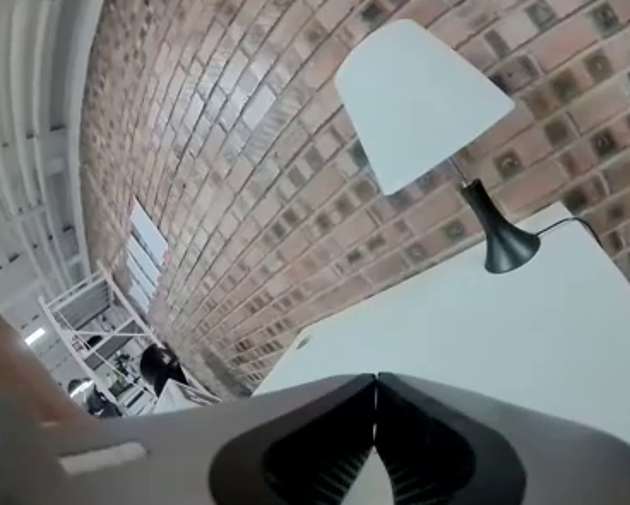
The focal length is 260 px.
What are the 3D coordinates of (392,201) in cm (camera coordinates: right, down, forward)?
(15.8, -10.7, 50.8)

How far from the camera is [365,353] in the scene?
1.431ft

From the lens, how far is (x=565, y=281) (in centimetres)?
20.3

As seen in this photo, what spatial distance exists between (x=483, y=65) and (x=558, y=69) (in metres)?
0.13

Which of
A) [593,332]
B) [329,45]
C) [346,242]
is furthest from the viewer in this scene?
[346,242]

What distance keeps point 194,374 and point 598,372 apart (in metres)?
2.57

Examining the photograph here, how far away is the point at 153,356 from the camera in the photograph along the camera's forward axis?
4.256ft

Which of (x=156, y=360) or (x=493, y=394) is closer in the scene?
(x=493, y=394)

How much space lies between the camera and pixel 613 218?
0.880 ft

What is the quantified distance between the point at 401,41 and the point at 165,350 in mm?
1683

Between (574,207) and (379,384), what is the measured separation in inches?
19.63

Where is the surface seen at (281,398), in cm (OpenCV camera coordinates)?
(-1.3, 5.0, 8.5)

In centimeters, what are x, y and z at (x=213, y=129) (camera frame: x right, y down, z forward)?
(-29.5, -33.7, 68.4)

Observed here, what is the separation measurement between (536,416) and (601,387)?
0.15 metres

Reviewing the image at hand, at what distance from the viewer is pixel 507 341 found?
0.22m

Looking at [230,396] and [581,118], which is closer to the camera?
[581,118]

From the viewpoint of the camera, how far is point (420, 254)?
1.735 feet

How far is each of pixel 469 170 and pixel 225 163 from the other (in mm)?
630

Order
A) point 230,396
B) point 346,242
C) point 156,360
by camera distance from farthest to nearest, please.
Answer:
point 230,396 → point 156,360 → point 346,242

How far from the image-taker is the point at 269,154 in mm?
620

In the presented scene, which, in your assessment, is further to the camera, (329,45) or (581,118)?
(329,45)

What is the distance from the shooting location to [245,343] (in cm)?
119.7

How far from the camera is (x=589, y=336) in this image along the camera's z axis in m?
0.14
